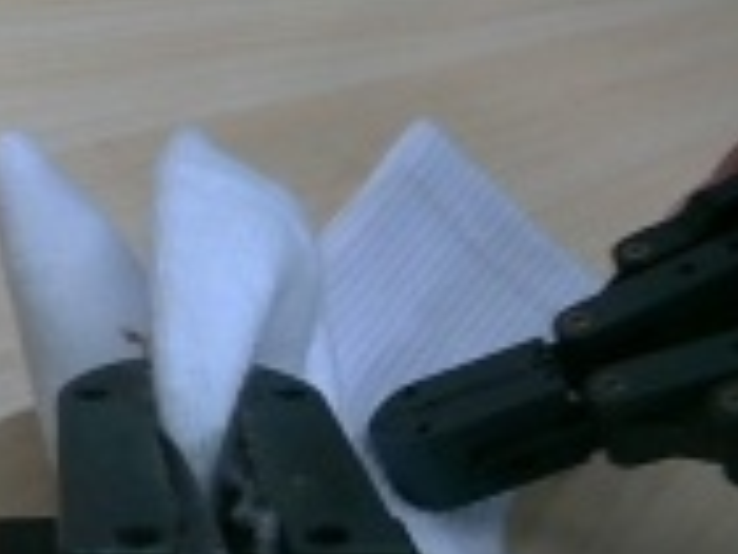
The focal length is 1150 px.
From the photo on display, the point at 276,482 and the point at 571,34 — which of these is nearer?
the point at 276,482

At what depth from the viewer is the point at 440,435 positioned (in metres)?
0.24

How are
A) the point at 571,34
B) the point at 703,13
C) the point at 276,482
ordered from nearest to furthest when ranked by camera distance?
the point at 276,482 < the point at 571,34 < the point at 703,13

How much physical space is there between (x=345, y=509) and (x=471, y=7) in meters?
0.36

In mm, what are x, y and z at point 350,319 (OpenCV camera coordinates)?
(-5, 10, 282)

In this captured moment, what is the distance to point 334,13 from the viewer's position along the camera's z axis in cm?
36.1

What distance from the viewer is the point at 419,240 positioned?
0.32 metres

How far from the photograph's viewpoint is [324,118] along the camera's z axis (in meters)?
0.33

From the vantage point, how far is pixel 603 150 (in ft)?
1.39

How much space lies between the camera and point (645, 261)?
0.26 metres

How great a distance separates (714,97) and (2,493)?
0.39m

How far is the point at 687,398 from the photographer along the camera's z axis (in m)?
0.23

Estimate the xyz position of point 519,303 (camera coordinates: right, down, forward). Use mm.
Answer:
(39, 8, 330)

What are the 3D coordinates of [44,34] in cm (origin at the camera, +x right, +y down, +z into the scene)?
(-7.8, -5.9, 27.2)

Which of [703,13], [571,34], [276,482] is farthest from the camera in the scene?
[703,13]

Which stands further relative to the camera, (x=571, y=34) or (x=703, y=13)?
(x=703, y=13)

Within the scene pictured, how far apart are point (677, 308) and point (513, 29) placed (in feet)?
0.68

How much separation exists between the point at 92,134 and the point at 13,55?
0.085 ft

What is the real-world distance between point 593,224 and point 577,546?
0.411 feet

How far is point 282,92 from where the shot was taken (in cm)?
32.0

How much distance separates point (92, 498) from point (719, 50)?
50.1 centimetres

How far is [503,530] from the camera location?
0.28m
